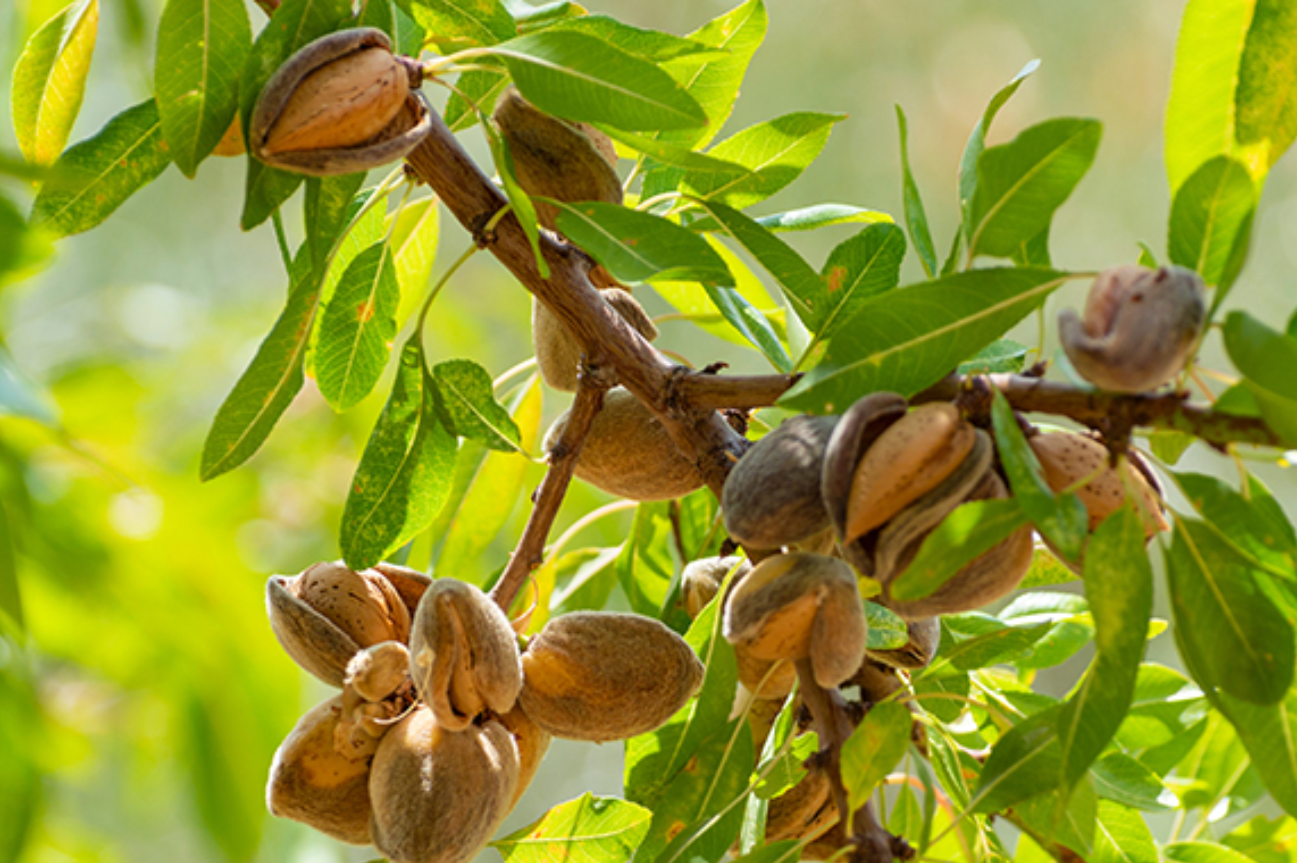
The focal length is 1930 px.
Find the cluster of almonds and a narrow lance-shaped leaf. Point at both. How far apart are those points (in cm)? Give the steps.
Cluster of almonds: pixel (448, 705), depth ≈ 41.3 cm
Narrow lance-shaped leaf: pixel (1100, 686), depth ≈ 36.5 cm
Difference across the image ≈ 13.1 cm
Depth difference = 41.3 - 36.5 = 4.8 cm
Distance = √(difference across the image² + depth difference²) = √(13.1² + 4.8²) = 14.0 cm
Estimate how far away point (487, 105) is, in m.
0.46
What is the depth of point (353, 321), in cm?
46.0
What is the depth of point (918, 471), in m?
0.36
